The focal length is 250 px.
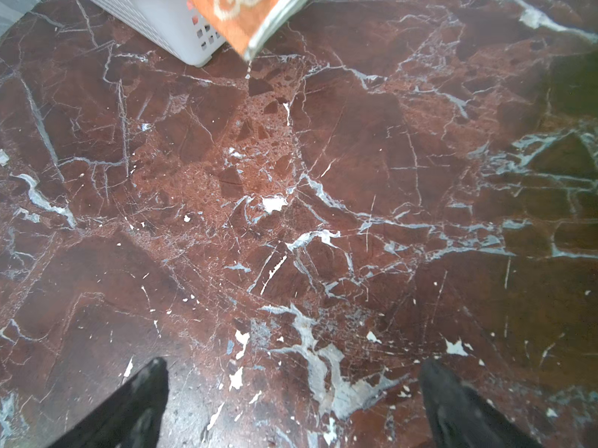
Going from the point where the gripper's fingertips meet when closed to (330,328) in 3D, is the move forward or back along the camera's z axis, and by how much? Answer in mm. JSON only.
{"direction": "forward", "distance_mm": 79}

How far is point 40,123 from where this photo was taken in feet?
0.97

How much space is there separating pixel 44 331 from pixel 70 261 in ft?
0.18

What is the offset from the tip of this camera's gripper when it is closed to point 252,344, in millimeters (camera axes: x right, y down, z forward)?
(-28, 28, 82)

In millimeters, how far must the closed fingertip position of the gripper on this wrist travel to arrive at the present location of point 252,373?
91

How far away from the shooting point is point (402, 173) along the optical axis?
208 mm

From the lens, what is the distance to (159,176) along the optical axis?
0.788 feet

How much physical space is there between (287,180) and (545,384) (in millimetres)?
207

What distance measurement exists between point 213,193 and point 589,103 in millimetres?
311

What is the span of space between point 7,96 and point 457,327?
0.56m

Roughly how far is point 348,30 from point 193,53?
167 millimetres

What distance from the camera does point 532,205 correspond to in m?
0.18

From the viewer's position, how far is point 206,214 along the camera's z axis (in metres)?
0.22

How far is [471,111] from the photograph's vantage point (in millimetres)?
219

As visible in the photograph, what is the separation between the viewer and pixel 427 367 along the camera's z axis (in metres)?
0.09

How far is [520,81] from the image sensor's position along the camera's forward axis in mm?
223

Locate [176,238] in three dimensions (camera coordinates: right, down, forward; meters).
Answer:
(-0.105, 0.012, 0.214)

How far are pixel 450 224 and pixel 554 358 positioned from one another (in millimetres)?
90

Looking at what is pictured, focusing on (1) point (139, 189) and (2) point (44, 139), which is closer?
(1) point (139, 189)

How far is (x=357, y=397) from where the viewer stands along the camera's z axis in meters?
0.16

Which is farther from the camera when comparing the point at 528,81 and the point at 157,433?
the point at 528,81

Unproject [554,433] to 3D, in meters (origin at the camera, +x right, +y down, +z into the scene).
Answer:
(0.138, 0.106, 0.141)

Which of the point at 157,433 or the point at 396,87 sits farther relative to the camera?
the point at 396,87

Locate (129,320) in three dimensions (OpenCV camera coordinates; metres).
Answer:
(-0.133, 0.071, 0.194)

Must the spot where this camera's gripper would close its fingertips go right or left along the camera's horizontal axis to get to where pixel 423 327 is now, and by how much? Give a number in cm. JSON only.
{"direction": "right", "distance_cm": 8.5}

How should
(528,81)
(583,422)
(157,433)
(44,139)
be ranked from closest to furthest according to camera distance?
(157,433), (583,422), (528,81), (44,139)

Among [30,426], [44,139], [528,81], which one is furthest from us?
[44,139]
